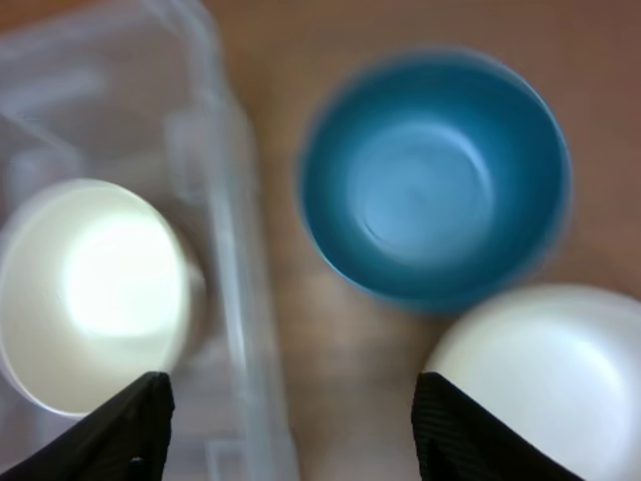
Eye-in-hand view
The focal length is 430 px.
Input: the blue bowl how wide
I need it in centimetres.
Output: approximately 16.6 centimeters
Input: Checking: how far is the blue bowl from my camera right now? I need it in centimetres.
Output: approximately 33.6 centimeters
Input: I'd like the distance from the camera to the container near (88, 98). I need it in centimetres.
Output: approximately 33.1 centimeters
